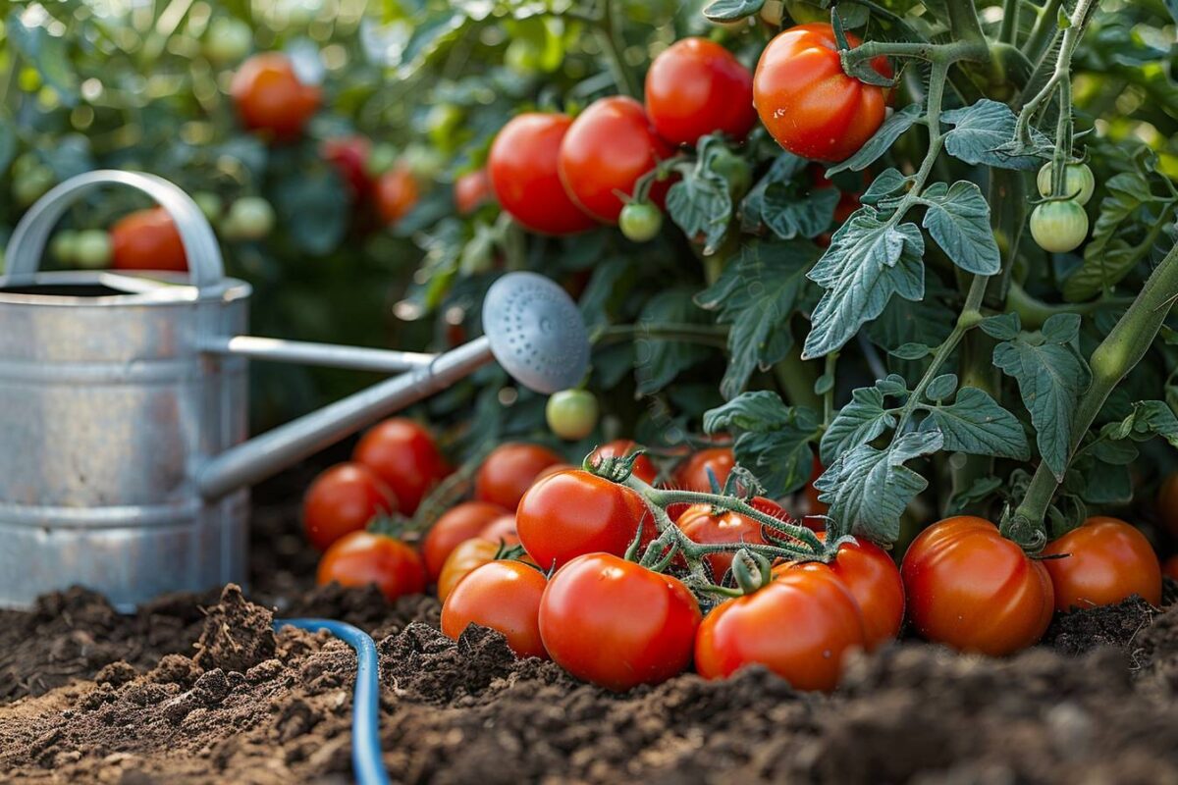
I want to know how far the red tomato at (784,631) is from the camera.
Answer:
Roughly 86.3 centimetres
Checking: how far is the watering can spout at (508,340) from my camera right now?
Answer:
Roughly 110.5 centimetres
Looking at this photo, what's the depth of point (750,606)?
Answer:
Roughly 87.6 centimetres
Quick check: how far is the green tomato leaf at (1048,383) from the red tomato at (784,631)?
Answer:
Roughly 20.4 centimetres
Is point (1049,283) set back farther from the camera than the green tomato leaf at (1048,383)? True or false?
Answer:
True
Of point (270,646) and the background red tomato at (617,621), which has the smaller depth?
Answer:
The background red tomato at (617,621)
